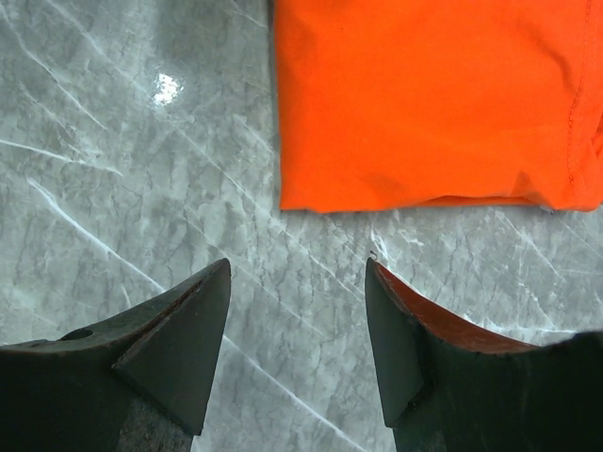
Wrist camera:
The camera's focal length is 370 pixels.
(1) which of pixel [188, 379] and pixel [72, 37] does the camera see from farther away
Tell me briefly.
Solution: Pixel [72, 37] is further away.
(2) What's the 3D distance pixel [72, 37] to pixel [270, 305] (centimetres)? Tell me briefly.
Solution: Estimated: 18.8 centimetres.
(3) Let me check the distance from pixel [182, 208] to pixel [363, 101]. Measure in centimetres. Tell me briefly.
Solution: About 12.1 centimetres apart.
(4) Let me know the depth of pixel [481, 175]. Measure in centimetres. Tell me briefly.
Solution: 21.6 centimetres from the camera.
